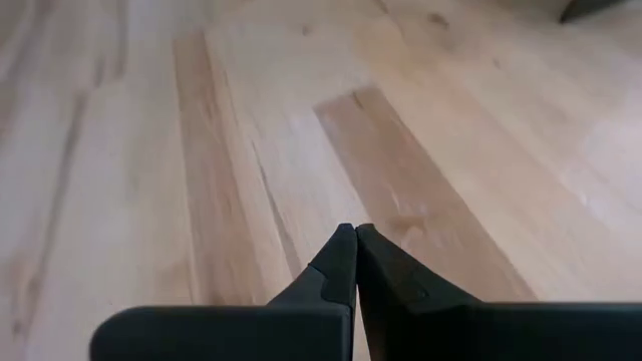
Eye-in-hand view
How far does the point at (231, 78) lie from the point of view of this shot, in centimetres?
Looks like 24.7 cm.

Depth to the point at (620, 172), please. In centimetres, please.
Close to 14.7 cm.

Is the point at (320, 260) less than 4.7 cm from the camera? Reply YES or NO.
NO

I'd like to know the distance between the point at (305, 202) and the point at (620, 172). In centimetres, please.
Best guess: 14.8 cm.

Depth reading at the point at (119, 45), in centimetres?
Looks like 31.8 cm.

